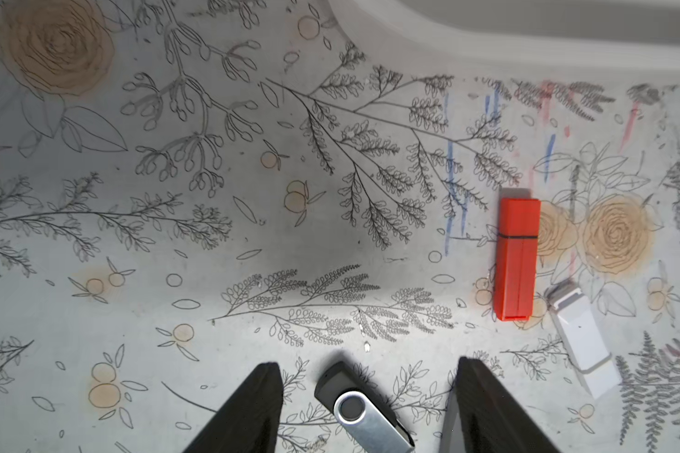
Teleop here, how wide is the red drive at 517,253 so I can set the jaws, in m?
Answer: 0.019m.
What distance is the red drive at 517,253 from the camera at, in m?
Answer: 0.145m.
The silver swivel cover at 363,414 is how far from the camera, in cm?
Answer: 14.1cm.
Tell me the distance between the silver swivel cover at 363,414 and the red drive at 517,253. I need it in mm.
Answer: 99mm.
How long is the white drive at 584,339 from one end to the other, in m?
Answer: 0.064m.
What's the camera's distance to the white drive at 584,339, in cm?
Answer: 15.5cm.
